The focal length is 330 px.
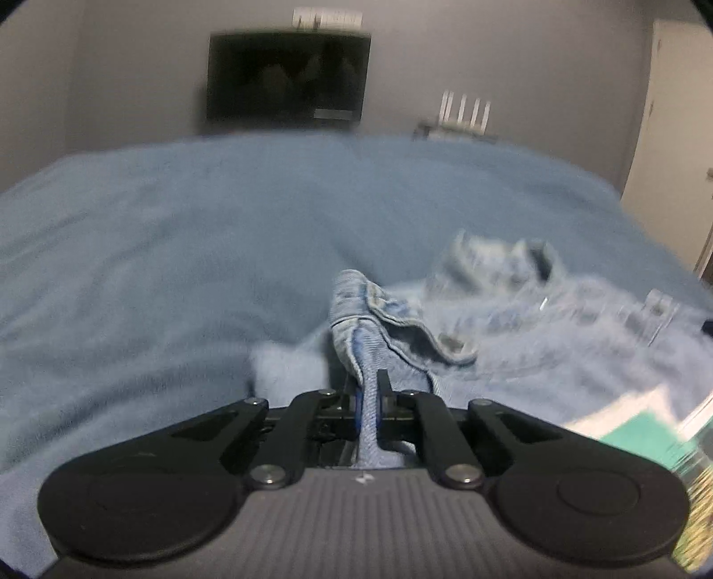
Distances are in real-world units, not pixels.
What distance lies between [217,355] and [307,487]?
0.178m

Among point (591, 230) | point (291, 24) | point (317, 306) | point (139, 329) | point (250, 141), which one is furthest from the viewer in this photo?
point (291, 24)

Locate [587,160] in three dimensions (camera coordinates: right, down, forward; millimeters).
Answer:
(1691, -1049, 1942)

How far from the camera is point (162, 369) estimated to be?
19.3cm

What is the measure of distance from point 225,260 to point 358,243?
0.524 ft

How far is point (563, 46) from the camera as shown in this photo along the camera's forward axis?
1.467 metres

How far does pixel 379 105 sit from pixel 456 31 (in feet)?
2.285

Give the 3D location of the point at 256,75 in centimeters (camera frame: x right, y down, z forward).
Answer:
(-54.2, -117.1, 140.1)

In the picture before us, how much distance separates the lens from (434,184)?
645 mm

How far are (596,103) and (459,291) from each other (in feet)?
8.548

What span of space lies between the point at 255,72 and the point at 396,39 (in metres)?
0.802

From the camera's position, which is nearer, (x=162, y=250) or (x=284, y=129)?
(x=162, y=250)

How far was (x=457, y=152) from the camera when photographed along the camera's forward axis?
0.870 m

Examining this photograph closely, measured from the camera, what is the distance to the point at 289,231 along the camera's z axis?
40.8 cm

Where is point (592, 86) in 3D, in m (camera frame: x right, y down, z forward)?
(1.677, -1.556, 1.631)

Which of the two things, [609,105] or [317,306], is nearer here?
[317,306]

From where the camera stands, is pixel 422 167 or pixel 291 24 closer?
pixel 422 167

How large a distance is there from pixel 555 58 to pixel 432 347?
2451 mm

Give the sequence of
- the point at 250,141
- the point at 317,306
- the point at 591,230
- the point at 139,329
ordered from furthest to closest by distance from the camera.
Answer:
the point at 250,141 > the point at 591,230 > the point at 317,306 > the point at 139,329

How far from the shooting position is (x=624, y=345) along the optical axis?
0.247 m

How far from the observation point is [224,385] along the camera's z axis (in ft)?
0.667

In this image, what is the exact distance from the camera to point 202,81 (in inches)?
58.58

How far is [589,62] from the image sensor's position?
152.5cm
